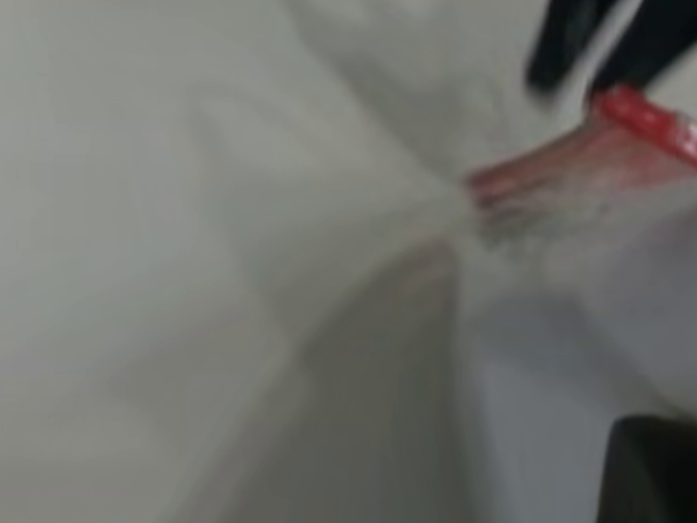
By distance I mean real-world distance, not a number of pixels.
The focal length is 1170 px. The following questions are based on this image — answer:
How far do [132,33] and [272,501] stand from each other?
7.08 inches

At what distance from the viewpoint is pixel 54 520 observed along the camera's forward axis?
24.6 centimetres

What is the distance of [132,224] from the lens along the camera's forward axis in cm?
32.3

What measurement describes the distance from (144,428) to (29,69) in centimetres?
13.1

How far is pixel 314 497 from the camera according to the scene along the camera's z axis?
0.936 feet

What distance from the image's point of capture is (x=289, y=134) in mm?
389

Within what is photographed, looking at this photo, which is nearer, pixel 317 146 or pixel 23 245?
pixel 23 245

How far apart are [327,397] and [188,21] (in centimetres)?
16.3

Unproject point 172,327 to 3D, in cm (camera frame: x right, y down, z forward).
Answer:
(-4.6, 1.7, 30.3)

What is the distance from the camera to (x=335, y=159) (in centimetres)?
39.1

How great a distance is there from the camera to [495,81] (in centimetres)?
48.1

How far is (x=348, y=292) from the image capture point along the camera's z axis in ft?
1.134

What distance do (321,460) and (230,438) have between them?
0.025 metres

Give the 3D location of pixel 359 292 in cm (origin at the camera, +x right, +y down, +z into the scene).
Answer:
(0.3, 0.9, 34.8)

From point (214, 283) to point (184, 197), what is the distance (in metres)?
0.033

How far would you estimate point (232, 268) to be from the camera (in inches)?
13.00

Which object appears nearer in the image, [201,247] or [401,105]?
[201,247]

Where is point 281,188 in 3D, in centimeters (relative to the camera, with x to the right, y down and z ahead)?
(-2.1, -2.3, 36.6)

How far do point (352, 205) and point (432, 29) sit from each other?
14.1 centimetres

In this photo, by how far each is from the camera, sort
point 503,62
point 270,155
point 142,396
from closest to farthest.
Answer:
point 142,396 → point 270,155 → point 503,62

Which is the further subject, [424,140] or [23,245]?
[424,140]

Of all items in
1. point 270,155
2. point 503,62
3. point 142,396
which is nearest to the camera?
point 142,396

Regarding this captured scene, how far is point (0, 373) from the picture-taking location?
0.266m
